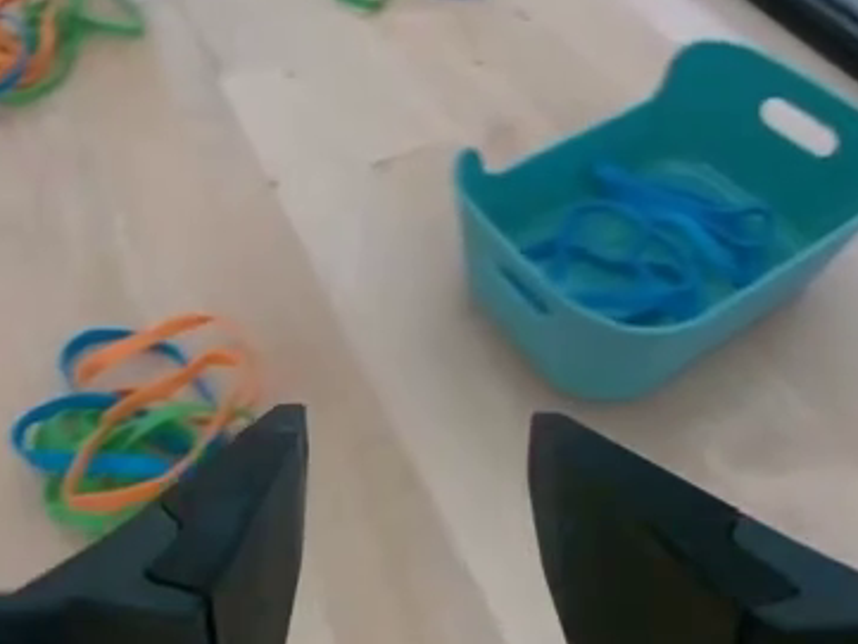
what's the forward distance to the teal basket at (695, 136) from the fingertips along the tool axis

10 inches

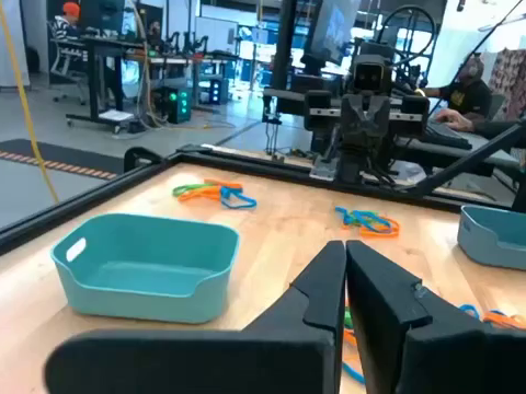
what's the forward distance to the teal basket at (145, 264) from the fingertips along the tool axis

10 inches

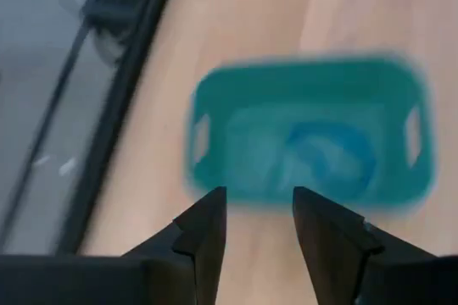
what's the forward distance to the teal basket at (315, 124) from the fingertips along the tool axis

5 inches

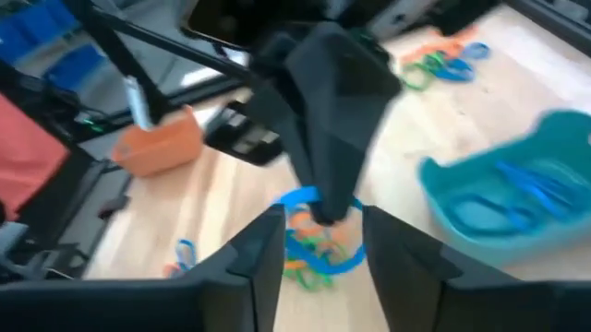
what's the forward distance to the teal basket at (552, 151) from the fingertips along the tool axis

7 inches

